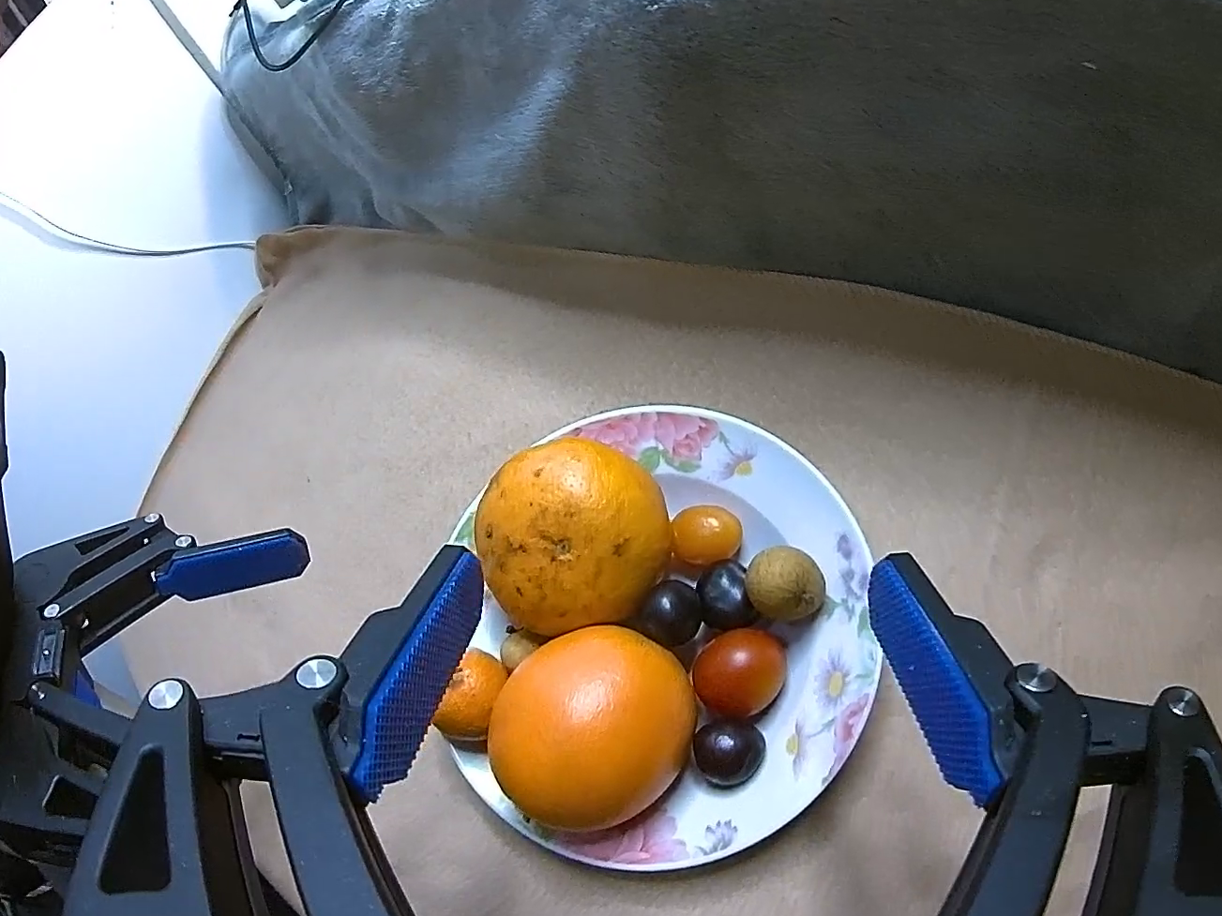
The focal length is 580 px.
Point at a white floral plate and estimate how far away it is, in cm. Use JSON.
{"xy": [817, 523], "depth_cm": 21.0}
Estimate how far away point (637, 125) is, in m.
0.214
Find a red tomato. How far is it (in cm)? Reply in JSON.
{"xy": [738, 670], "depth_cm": 17.4}
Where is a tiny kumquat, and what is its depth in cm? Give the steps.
Pixel: (705, 533)
Edges: (672, 537), (743, 535)
Apparent size = sqrt((743 - 672)**2 + (537 - 535)**2) = 71 px
Real size ~ 2.6 cm
Depth = focal length * real size / apparent size = 580 * 2.6 / 71 = 21.2 cm
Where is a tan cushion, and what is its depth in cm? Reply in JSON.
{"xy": [1043, 562], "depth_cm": 19.5}
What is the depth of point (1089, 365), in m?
0.218
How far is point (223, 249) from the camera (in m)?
0.396
